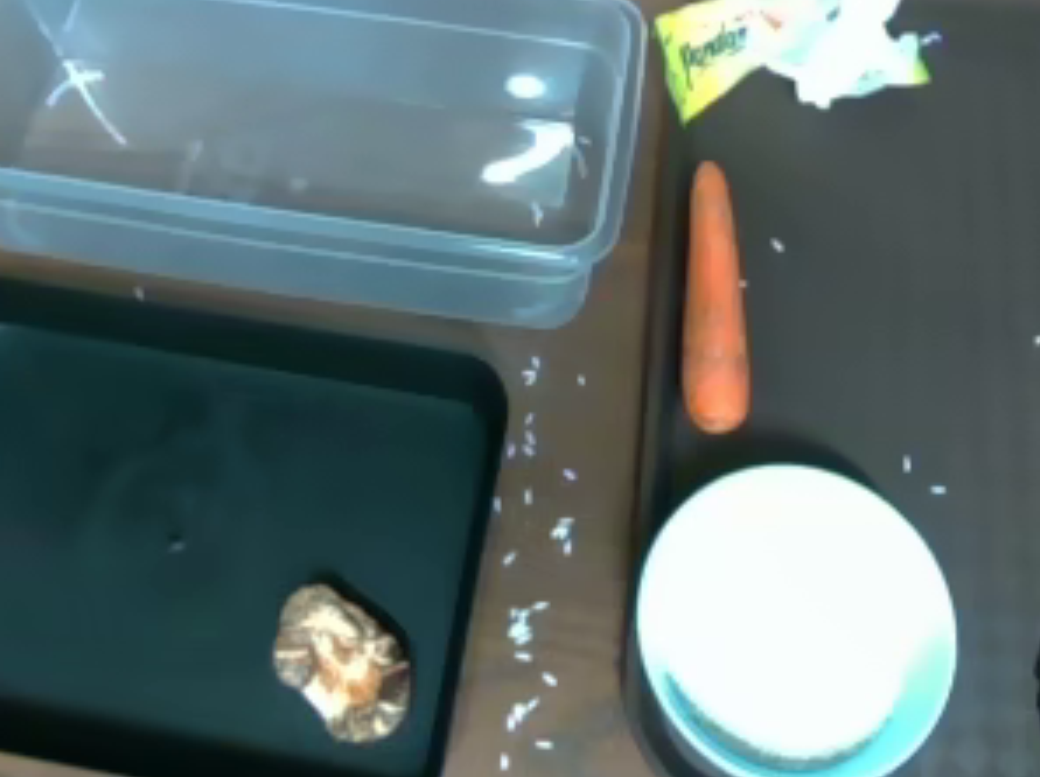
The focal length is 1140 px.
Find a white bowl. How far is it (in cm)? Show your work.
Position in the image: (793, 575)
Edges: (639, 630), (954, 630)
Size in pixels = 954 - 639 = 315 px
Real size ~ 11.9 cm
Distance from the camera = focal length * real size / size in pixels = 1140 * 11.9 / 315 = 43.1 cm
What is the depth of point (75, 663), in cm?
46.9
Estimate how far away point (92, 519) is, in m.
0.494
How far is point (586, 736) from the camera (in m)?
0.456
